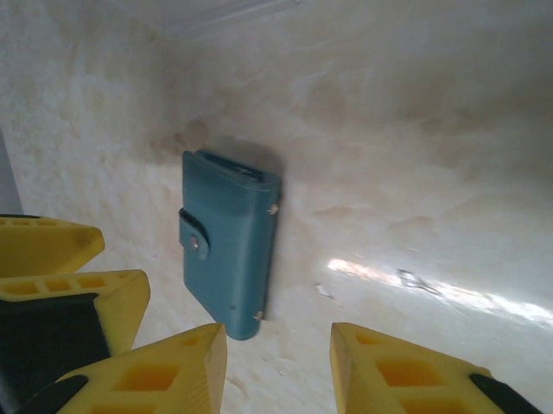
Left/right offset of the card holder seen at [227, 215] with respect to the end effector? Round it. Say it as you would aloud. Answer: Left three centimetres.
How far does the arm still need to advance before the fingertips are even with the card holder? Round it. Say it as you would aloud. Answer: Ten centimetres.
